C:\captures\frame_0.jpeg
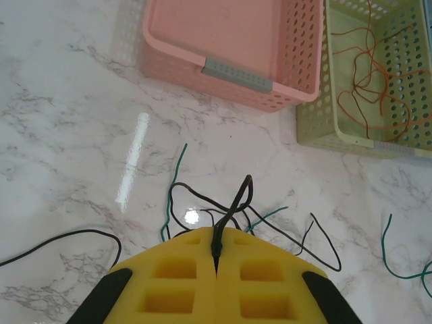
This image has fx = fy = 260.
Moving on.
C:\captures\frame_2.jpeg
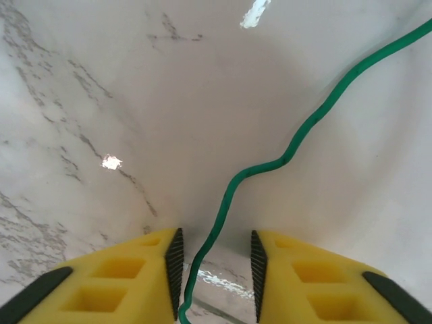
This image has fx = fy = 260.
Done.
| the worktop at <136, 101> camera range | 7.6 centimetres. |
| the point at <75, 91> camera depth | 7.6 centimetres. |
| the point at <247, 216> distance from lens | 8.8 centimetres. |
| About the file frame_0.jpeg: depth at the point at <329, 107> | 32.7 centimetres. |
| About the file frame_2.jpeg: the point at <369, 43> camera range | 7.0 centimetres. |
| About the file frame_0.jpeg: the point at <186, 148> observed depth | 32.7 centimetres. |
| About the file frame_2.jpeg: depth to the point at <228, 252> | 9.2 centimetres. |
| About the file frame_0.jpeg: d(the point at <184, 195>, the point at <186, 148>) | 5.7 centimetres. |
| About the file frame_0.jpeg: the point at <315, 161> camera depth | 39.9 centimetres. |
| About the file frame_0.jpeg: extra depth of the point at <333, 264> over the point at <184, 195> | 6.4 centimetres. |
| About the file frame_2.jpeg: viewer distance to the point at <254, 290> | 8.6 centimetres. |
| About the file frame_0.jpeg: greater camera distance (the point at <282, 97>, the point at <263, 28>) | The point at <263, 28>. |
